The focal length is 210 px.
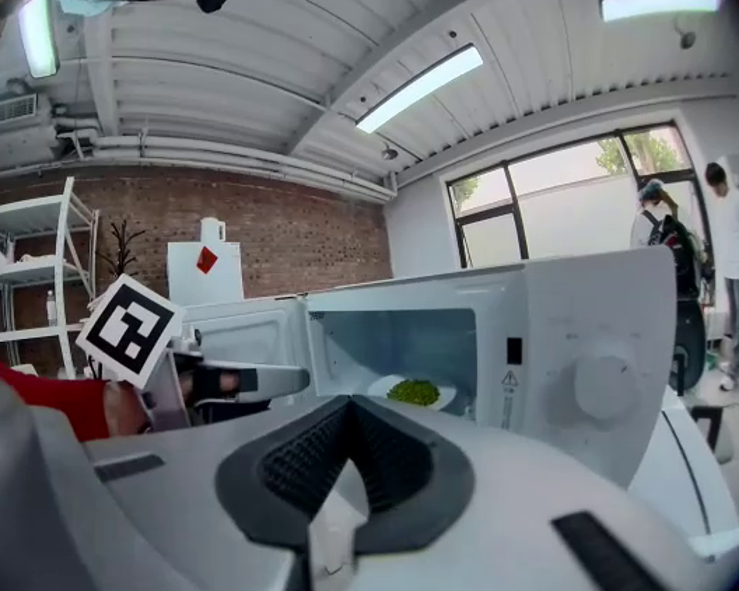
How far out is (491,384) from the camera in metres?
0.16

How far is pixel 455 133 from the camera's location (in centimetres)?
217.0

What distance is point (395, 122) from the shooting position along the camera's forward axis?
1.94m

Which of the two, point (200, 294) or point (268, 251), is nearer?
point (200, 294)

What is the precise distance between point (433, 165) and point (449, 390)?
3159mm

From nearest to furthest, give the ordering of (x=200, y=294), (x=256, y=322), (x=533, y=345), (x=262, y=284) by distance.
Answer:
(x=533, y=345) < (x=256, y=322) < (x=200, y=294) < (x=262, y=284)

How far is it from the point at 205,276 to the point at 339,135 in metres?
2.07

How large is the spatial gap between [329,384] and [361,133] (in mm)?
2648

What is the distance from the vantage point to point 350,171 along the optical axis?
2796mm

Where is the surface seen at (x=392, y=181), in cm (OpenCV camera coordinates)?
(38.2, -178.0, 305.4)

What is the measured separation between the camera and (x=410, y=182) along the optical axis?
3030 millimetres

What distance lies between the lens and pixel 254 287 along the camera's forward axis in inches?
76.03

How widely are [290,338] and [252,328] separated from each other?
6.4 centimetres

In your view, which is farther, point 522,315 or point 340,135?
point 340,135

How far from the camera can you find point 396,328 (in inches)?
19.58

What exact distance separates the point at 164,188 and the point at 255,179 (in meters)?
0.95

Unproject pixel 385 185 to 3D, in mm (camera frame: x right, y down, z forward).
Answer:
(278, -1761, 3154)

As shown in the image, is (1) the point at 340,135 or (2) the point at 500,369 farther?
(1) the point at 340,135

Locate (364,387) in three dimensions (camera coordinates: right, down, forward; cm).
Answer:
(-0.8, 19.1, 42.1)

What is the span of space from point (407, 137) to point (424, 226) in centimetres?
124.0

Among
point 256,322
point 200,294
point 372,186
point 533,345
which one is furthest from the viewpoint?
point 372,186

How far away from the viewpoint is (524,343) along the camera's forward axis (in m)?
0.13

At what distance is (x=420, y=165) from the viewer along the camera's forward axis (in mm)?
2794
